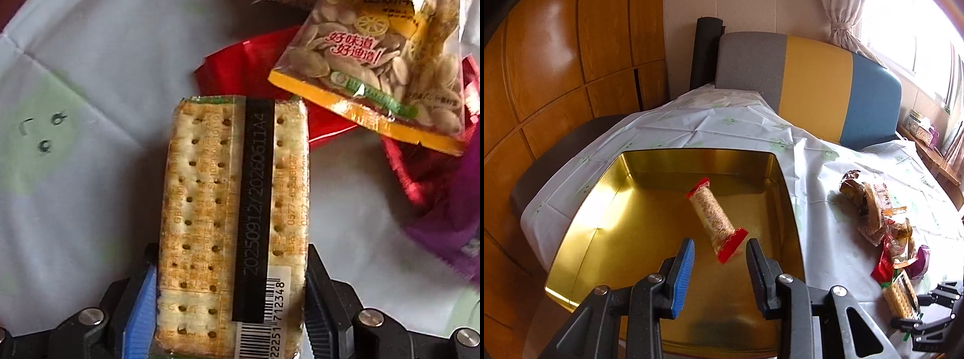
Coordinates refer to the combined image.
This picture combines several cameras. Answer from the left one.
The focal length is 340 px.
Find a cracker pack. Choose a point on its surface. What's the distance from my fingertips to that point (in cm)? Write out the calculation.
Where the fingertips would meet: pixel (232, 256), depth ≈ 12.9 cm
Cracker pack: pixel (231, 196), depth ≈ 10.4 cm
Forward = object depth - fingertip depth = 10.4 - 12.9 = -2.5 cm
Right of the fingertips ≈ 0.0 cm
Down from the fingertips ≈ -2.6 cm
Total distance = √(forward² + right² + down²) = √((-2.5)² + 0.0² + (-2.6)²) = 3.6 cm
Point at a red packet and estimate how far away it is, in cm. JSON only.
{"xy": [248, 65], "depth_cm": 13.9}
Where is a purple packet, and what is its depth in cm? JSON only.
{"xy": [479, 213], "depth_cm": 10.0}
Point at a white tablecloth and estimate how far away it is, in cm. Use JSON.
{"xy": [121, 26], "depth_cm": 16.6}
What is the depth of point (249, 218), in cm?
10.2
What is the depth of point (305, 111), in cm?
11.0
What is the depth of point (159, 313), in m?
0.097
